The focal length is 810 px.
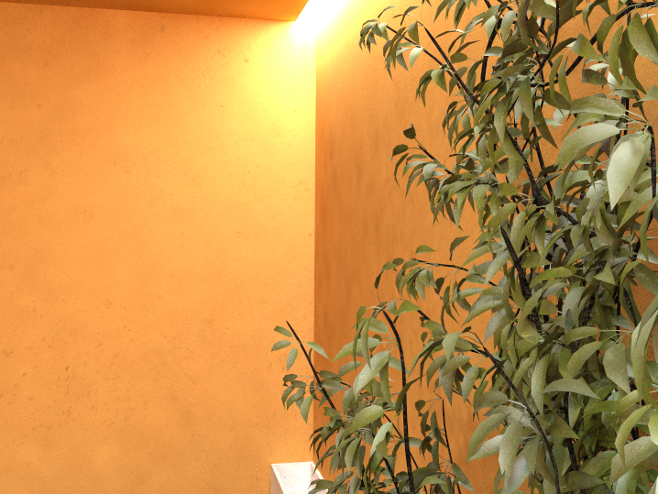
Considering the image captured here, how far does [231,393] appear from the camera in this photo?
475 cm

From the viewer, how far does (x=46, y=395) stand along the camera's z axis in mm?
4558

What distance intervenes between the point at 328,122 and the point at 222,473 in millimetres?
2112

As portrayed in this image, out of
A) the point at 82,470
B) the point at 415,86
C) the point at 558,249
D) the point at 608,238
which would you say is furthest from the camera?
the point at 82,470

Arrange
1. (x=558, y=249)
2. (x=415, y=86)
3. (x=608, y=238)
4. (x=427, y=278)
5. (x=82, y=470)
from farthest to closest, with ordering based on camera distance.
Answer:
(x=82, y=470)
(x=415, y=86)
(x=427, y=278)
(x=558, y=249)
(x=608, y=238)

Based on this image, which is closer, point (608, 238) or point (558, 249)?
point (608, 238)

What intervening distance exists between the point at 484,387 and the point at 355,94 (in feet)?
8.46

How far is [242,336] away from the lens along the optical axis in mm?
4757

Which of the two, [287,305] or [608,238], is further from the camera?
[287,305]

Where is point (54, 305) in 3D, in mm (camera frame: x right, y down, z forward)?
(-1515, 324, 4553)

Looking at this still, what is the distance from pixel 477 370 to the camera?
1.42 metres

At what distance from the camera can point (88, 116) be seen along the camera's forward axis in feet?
15.0

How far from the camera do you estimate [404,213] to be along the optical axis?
2.99m

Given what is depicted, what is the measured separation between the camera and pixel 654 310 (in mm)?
544

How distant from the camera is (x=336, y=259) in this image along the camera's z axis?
4190mm

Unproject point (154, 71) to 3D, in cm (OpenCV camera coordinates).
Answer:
(-99, -99, 462)

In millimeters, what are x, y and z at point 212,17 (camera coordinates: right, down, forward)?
(-669, -1314, 4675)

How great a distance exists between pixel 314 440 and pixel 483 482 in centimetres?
59

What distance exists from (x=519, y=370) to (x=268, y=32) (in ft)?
13.1

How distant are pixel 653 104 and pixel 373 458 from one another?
31.5 inches

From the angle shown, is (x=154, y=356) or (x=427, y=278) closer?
(x=427, y=278)

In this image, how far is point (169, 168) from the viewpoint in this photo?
4.65 meters

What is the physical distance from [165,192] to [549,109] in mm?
3153
